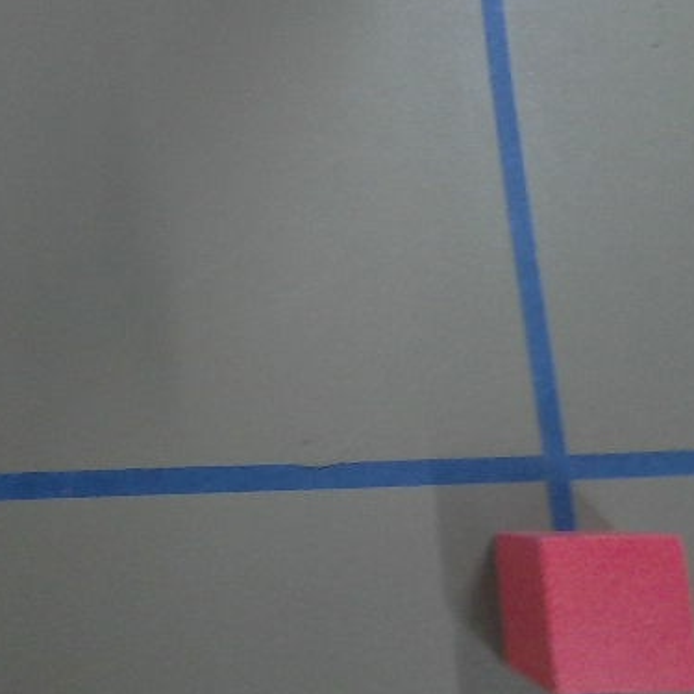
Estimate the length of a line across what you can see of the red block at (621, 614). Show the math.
Real span ≈ 6.6 cm
Opposite edges: (502, 614), (693, 614)
Apparent span = 693 - 502 = 191 px
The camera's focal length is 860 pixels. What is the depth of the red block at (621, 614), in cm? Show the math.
Depth = focal length · real span / apparent span = 860 · 6.6 / 191 = 29.7 cm
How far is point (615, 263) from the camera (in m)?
0.362
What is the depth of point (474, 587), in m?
0.327
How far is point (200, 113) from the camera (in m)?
0.363
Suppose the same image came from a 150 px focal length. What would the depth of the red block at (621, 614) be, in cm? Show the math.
Depth = focal length · real span / apparent span = 150 · 6.6 / 191 = 5.2 cm
